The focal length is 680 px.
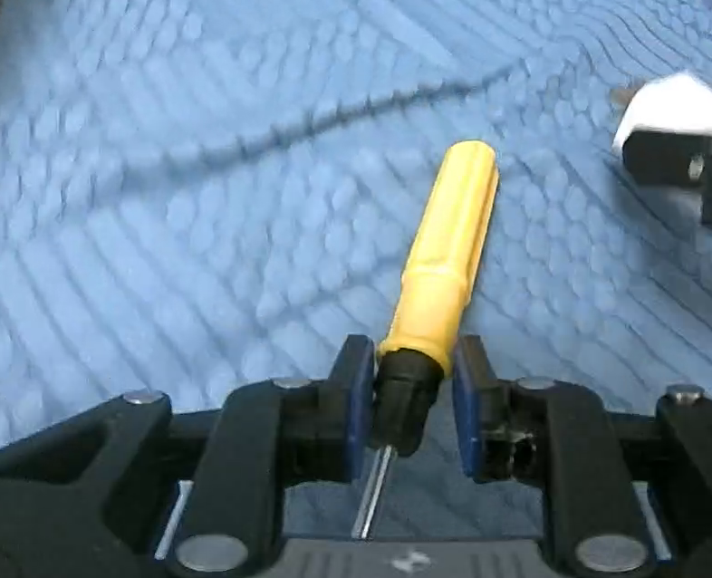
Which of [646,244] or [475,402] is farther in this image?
[646,244]

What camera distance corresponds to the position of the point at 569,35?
29.7cm

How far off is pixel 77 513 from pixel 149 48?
222mm

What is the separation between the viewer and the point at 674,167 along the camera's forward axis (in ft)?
0.571

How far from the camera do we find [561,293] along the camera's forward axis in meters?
0.243

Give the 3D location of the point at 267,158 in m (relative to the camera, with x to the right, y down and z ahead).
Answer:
(-0.032, -0.047, 0.241)

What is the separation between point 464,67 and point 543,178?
0.059m

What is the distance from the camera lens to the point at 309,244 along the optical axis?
23.2cm

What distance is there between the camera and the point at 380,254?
23.6cm

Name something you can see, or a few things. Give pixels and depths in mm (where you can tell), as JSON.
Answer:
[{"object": "yellow-handled screwdriver", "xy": [444, 249]}, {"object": "charger", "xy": [682, 114]}, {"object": "blue textured cover", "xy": [378, 6], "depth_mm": 279}]

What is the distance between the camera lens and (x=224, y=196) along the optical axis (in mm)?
232

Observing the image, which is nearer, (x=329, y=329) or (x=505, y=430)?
(x=505, y=430)

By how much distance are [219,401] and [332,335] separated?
0.141ft

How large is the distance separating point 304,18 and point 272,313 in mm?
131

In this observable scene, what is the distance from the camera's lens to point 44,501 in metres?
0.069

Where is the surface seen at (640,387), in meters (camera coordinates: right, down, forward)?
(0.103, 0.038, 0.232)

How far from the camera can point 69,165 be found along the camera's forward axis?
0.732 ft

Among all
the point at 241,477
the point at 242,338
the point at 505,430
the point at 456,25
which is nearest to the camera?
the point at 241,477
